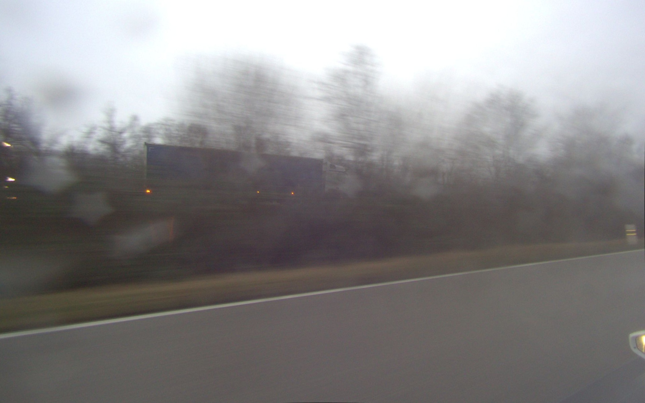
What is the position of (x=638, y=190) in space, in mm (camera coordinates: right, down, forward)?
(24950, -1049, 26291)

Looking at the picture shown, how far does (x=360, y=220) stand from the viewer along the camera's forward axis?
35.1 feet

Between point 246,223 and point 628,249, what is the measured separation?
14195mm

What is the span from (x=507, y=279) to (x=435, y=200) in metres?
6.41

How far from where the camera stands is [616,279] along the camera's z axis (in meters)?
6.95

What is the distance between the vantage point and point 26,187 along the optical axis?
24.3ft

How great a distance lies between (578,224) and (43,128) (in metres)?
25.4

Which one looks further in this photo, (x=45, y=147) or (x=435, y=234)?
(x=435, y=234)

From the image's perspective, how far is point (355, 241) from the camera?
10.6 meters

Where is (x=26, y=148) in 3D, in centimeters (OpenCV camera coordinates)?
(-759, -134, 840)

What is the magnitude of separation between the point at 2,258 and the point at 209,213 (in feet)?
13.6

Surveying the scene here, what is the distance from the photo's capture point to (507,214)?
16.4m

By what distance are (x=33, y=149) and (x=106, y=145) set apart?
14.5 metres

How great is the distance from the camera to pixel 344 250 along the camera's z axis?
11141 millimetres

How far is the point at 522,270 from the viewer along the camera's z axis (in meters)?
7.74

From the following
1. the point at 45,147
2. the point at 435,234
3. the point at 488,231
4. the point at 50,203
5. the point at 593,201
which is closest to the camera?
the point at 50,203

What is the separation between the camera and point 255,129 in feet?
38.0

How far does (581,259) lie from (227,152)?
428 inches

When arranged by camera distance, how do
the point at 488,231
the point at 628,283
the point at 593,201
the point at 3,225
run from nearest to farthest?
the point at 628,283, the point at 3,225, the point at 488,231, the point at 593,201

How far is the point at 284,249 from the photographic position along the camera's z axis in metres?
11.3

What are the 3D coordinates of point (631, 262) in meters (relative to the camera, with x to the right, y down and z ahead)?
(8.51, 1.55, 9.19)

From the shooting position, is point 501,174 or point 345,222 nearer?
point 345,222

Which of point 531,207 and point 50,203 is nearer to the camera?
point 50,203
